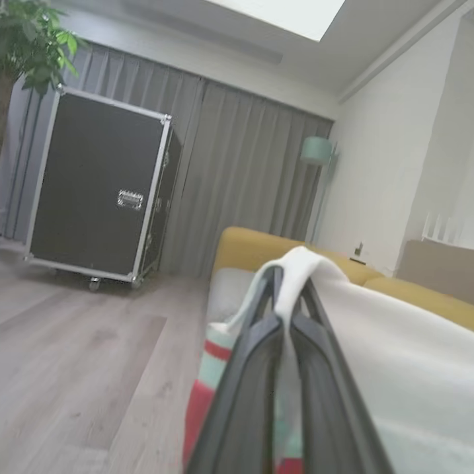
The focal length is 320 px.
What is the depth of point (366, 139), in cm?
264.2
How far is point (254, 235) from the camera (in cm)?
271.1
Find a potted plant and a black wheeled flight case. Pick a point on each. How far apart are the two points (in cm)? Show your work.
Potted plant: at (12, 44), depth ~ 216.4 cm
Black wheeled flight case: at (99, 190), depth ~ 212.9 cm
Gap in the image plane ~ 125.2 cm
Depth gap = 216.4 - 212.9 = 3.5 cm
Total distance = sqrt(gap in the image plane**2 + depth gap**2) = sqrt(125.2**2 + 3.5**2) = 125.2 cm
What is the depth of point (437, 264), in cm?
153.0
